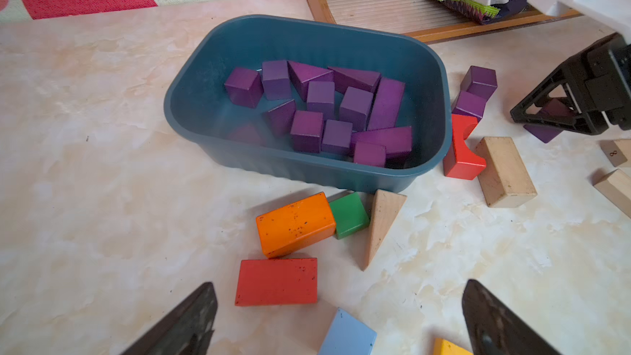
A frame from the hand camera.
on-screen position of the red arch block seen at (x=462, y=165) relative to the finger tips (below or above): above
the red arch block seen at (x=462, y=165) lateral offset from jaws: right: 11.9 cm
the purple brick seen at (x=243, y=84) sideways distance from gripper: left: 10.1 cm
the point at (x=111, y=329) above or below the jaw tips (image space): below
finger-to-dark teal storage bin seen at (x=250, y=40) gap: 26.8 cm
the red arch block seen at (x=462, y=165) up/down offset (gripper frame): down: 2.5 cm
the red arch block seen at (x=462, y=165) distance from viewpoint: 23.1 cm
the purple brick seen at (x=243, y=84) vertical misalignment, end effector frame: up: 3.2 cm
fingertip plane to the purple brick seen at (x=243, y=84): 20.6 cm
